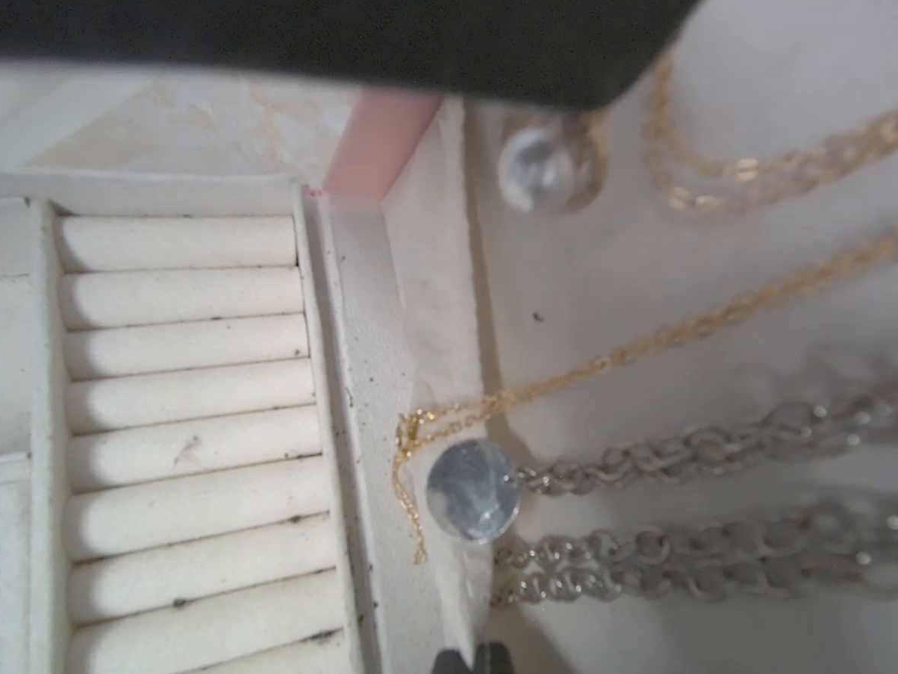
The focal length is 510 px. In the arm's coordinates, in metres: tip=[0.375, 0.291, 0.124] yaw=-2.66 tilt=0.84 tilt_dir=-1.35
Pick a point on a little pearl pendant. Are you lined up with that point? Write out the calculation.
Little pearl pendant: at (470, 478)
Spot straight below the gripper: (430, 636)
Gap right in the picture ≈ -0.003 m
Gap up in the picture ≈ 0.029 m
Picture right, in the arm's axes = (cos(yaw), sin(yaw)) = (cos(-2.66), sin(-2.66)) = (-0.886, -0.463)
Picture up, in the arm's axes = (-sin(yaw), cos(yaw)) = (0.463, -0.886)
Move = gap right * picture right + gap up * picture up = -0.003 * (-0.886, -0.463) + 0.029 * (0.463, -0.886) = (0.016, -0.024) m
Target = tip + move = (0.375, 0.291) + (0.016, -0.024) = (0.391, 0.267) m
Length of the move = sqrt(0.016^2 + (-0.024)^2) = 0.029 m
Lined up (within 0.02 m)? 0.029 >= 0.02, so no
